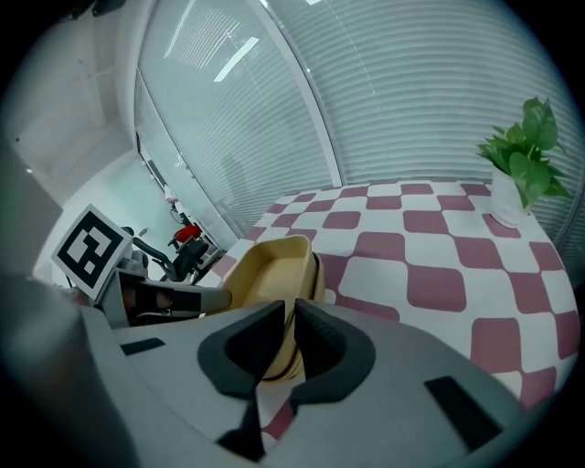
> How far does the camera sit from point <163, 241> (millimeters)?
The depth is 1888 mm.
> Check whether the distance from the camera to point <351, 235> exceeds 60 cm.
Nope
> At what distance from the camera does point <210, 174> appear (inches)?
It's about 32.6 in away.
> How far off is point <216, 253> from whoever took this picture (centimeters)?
183.7 cm from the camera.
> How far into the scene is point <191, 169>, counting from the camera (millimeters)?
That's 913 mm.
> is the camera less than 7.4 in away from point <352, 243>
Nope
